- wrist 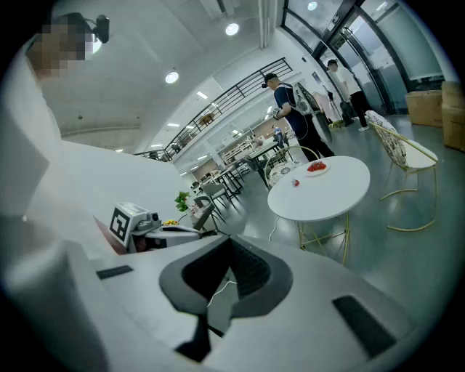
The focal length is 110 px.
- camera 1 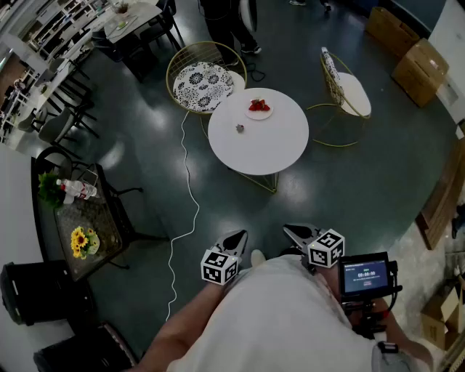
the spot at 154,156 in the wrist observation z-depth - 514 centimeters
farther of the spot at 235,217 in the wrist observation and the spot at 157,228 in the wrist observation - The spot at 235,217 in the wrist observation
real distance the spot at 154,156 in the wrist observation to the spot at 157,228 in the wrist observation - 655 centimeters
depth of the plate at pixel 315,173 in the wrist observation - 48 centimeters
